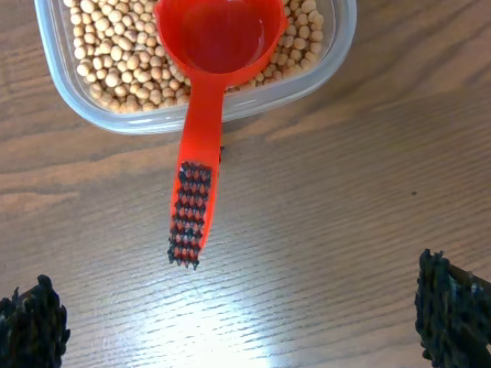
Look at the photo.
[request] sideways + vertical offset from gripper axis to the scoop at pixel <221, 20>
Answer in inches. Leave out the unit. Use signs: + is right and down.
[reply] [-0.1, -2.6]
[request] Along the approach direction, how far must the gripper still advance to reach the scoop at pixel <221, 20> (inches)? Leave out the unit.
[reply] 5.9
